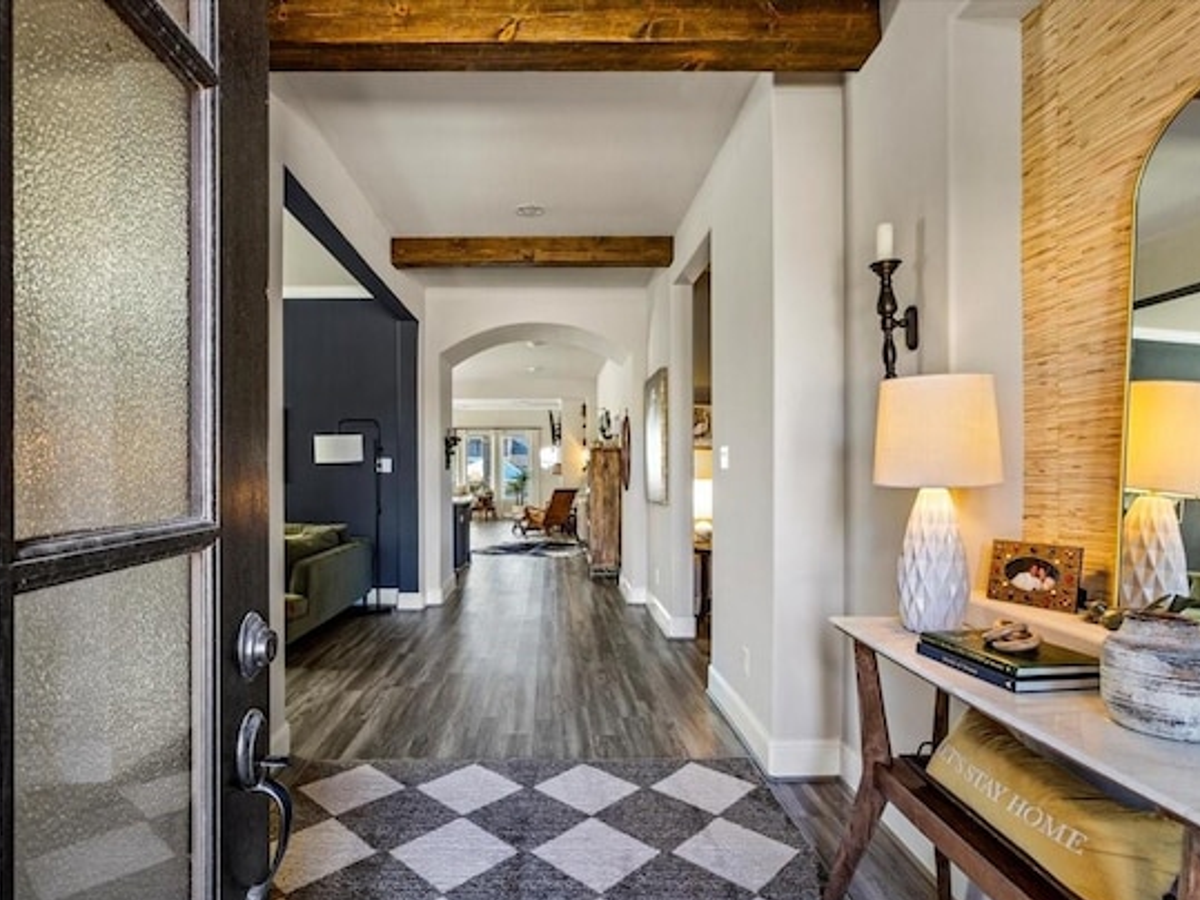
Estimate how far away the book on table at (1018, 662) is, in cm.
135.3
